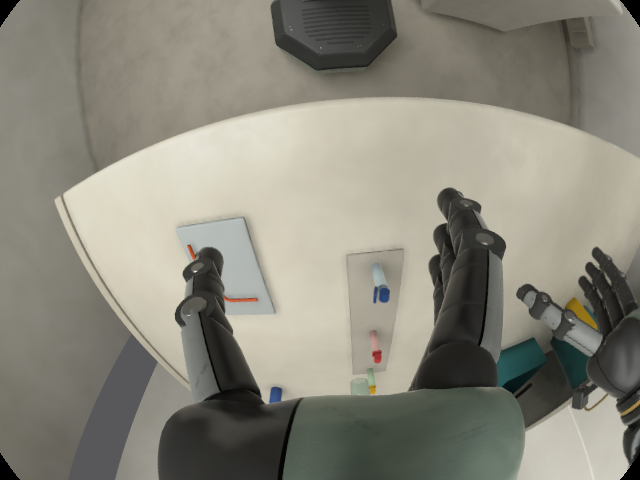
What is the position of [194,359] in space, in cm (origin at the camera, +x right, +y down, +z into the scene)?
(-4.3, 4.1, 6.4)

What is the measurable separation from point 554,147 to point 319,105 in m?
0.459

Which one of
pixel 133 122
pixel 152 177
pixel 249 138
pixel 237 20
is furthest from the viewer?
pixel 133 122

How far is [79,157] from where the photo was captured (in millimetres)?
945

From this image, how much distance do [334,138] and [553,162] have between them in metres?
0.447

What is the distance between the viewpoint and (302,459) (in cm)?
2.1

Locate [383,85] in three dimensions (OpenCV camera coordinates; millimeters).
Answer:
(324, -788, 969)

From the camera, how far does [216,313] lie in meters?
0.087

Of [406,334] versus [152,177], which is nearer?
[152,177]

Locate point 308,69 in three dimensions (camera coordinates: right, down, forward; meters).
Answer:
(-0.057, -0.848, 0.936)

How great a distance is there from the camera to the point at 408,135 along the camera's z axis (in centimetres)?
28.3

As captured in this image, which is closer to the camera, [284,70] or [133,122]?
[284,70]

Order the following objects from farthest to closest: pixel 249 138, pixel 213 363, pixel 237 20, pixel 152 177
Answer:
pixel 237 20 → pixel 152 177 → pixel 249 138 → pixel 213 363

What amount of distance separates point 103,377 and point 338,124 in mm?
2085

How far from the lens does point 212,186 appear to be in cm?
32.2

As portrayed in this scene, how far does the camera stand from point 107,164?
1.124 metres

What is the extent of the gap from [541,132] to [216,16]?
4.811 feet

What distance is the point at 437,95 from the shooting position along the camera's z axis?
97.0 centimetres

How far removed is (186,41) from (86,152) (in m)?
1.122

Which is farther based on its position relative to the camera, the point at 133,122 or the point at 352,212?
the point at 133,122

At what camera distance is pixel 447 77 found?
908mm

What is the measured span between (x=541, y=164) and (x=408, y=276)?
35.7cm

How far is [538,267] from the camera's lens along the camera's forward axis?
0.407 metres
